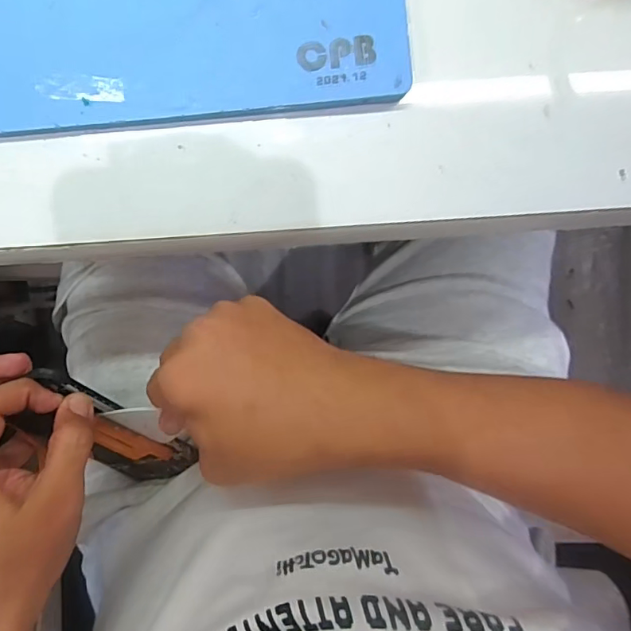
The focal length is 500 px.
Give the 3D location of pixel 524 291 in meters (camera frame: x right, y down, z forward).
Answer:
(0.174, -0.023, 0.474)

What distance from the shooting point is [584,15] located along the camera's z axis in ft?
0.912

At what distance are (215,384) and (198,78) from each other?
14.6 centimetres

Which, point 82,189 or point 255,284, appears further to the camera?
point 255,284

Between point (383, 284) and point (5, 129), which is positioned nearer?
point (5, 129)

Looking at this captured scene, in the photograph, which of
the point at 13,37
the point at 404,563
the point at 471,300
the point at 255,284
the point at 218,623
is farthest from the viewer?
the point at 255,284

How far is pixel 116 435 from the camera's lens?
1.029ft

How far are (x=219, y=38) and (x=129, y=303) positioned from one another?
0.234m

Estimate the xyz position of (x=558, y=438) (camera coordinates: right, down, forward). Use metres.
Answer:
(0.110, 0.057, 0.263)

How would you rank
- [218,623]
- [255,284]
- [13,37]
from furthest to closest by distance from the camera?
[255,284], [218,623], [13,37]

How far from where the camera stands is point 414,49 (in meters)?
0.256

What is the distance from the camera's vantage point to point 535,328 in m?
0.463

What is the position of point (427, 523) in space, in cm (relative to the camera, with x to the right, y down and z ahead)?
(6.1, 12.1, 31.6)

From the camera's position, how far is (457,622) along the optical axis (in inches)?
10.11

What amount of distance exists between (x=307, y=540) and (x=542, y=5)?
306 millimetres

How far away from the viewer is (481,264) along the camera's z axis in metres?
0.481

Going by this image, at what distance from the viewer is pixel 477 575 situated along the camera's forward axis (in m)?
0.300

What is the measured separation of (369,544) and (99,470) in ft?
0.762

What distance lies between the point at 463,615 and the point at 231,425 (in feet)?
0.470

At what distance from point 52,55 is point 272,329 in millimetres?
173

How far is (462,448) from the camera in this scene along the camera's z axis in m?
0.248

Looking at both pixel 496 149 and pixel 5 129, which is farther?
pixel 496 149

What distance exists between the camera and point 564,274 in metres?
1.173
